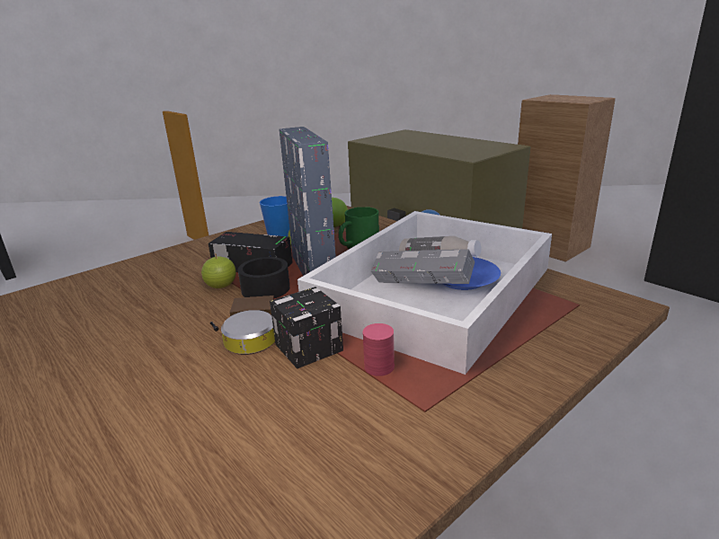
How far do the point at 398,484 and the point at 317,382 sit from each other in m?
0.206

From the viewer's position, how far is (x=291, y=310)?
716 mm

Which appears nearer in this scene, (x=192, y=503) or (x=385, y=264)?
(x=192, y=503)

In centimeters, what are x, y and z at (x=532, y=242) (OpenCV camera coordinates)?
(33.8, -5.4, 97.0)

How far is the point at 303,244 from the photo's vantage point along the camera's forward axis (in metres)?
0.938

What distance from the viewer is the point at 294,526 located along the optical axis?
49.0cm

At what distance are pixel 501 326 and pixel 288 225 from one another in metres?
0.555

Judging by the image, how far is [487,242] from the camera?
1.026 m

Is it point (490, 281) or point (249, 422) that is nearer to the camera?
point (249, 422)

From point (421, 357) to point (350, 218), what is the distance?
44.6 cm

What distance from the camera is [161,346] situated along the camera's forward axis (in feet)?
2.611

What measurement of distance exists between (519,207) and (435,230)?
56.46 inches

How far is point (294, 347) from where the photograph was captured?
2.312 ft

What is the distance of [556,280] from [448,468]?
0.525m

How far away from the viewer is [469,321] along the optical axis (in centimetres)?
67.9

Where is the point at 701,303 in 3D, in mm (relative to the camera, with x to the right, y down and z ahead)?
(1531, 151, 2221)

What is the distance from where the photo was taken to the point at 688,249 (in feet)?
7.342

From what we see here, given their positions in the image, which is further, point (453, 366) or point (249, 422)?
point (453, 366)

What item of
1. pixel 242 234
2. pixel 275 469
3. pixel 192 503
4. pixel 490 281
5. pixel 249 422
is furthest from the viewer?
pixel 242 234

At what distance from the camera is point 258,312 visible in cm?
81.2

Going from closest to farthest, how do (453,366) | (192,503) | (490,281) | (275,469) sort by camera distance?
(192,503) < (275,469) < (453,366) < (490,281)

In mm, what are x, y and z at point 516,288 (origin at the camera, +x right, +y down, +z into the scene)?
(260, 32, 823)

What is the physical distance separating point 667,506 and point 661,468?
5.25 inches
